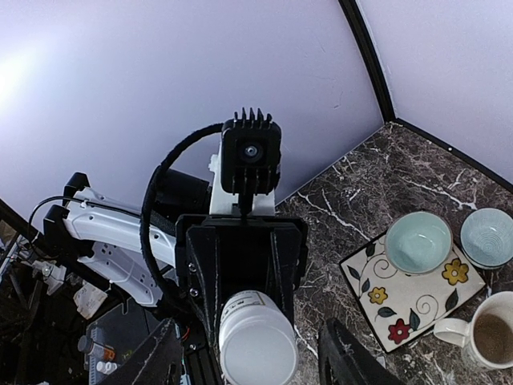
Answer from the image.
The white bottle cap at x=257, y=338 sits 0.7 cm from the gripper's fingertips.
